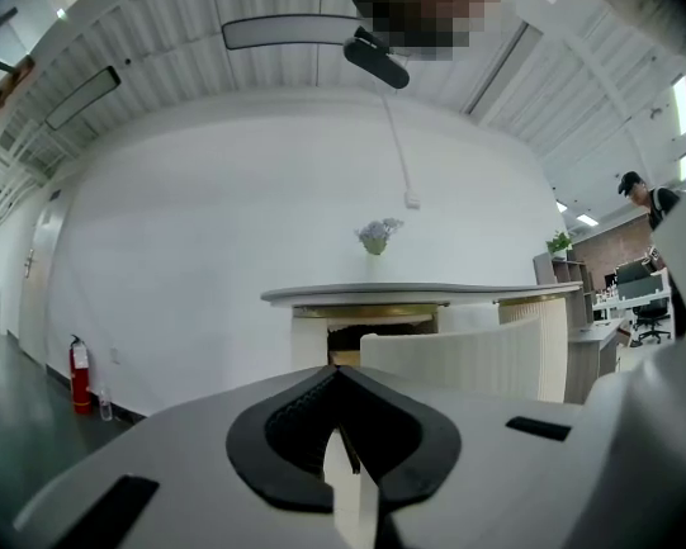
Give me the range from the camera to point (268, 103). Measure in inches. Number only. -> 45
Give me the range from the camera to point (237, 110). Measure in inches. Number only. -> 43
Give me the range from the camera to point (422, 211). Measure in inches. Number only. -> 41
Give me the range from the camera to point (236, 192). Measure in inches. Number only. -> 37
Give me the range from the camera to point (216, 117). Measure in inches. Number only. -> 42
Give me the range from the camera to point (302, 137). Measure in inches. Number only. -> 42
